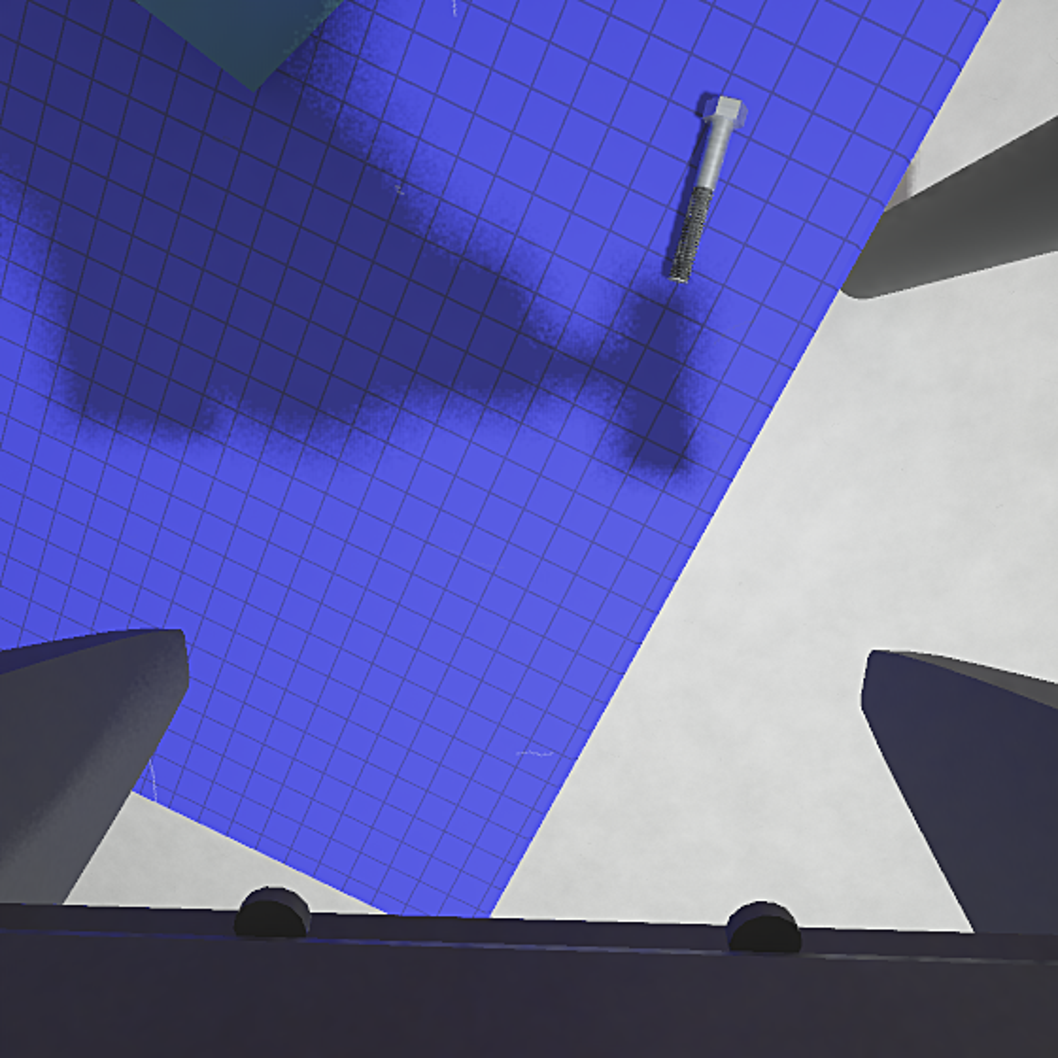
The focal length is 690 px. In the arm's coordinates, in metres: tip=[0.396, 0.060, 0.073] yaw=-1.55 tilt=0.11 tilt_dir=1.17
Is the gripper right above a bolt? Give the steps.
Bolt: at (707, 178)
Where the gripper would land: (557, 547)
Offset right in the image ≈ 0.030 m
Offset up in the image ≈ 0.086 m
Image right, in the arm's axes = (cos(yaw), sin(yaw)) = (cos(-1.55), sin(-1.55)) = (0.021, -1.000)
Image up, in the arm's axes = (-sin(yaw), cos(yaw)) = (1.000, 0.021)
Move = offset right × image right + offset up × image up = 0.030 × (0.021, -1.000) + 0.086 × (1.000, 0.021) = (0.087, -0.028) m
Goal = tip + move = (0.396, 0.060) + (0.087, -0.028) = (0.483, 0.032) m
Distance to move = √(0.087² + (-0.028)²) = 0.091 m
Lined up (within 0.02 m)? 0.091 ≥ 0.02, so no
